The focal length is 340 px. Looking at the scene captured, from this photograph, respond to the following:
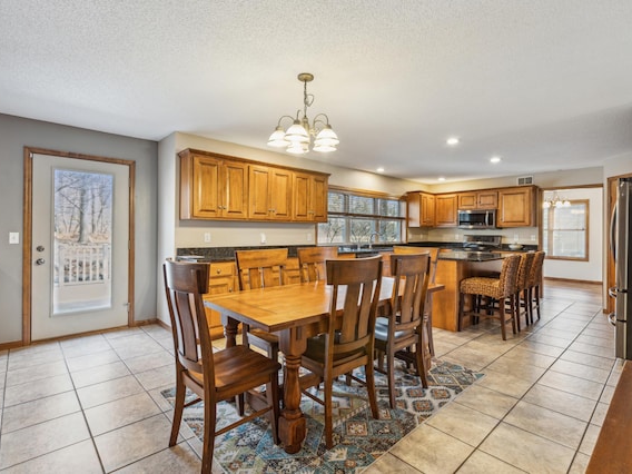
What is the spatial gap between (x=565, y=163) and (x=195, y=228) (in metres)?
5.84

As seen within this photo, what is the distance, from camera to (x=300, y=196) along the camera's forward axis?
495 centimetres

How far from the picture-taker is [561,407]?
2.36m

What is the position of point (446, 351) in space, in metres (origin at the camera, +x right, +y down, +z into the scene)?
(1.37, 1.20, 3.51)

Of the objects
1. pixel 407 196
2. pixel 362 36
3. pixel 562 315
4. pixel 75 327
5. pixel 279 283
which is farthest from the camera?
pixel 407 196

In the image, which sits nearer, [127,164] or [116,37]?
[116,37]

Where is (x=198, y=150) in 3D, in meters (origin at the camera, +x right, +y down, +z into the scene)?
(-1.34, -0.99, 3.89)

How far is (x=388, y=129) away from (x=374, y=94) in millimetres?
1049

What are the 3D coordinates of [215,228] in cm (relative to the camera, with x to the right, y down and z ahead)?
(-130, -11, 439)

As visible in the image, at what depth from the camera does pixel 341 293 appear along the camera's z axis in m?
2.50

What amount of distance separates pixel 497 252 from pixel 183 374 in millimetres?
6153

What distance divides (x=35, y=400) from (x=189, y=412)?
1.21m

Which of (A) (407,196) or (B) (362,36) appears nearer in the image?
(B) (362,36)

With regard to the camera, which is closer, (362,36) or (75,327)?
(362,36)

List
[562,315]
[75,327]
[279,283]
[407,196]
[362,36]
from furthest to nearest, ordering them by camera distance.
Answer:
[407,196] → [562,315] → [75,327] → [279,283] → [362,36]

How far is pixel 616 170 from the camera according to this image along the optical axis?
494cm

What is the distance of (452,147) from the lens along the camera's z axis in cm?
459

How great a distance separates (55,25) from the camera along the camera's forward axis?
1.99m

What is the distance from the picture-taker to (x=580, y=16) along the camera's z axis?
1.80m

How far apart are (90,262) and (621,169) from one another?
7312mm

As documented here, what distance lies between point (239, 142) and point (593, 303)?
6.39 metres

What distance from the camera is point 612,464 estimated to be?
80 cm

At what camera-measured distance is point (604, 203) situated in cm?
522
